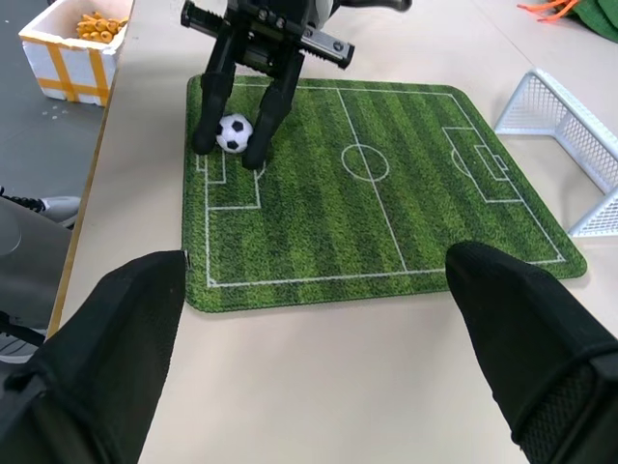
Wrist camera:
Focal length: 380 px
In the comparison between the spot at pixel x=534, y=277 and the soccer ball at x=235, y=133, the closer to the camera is the spot at pixel x=534, y=277.
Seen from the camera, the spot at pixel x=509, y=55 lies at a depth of 41.9 cm.
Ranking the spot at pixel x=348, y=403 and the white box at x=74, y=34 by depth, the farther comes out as the white box at x=74, y=34.
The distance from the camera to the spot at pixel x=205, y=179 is 23.1 cm.
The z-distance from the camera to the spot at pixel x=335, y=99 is 30.7 cm.
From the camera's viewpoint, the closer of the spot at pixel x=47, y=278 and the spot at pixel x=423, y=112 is the spot at pixel x=423, y=112.
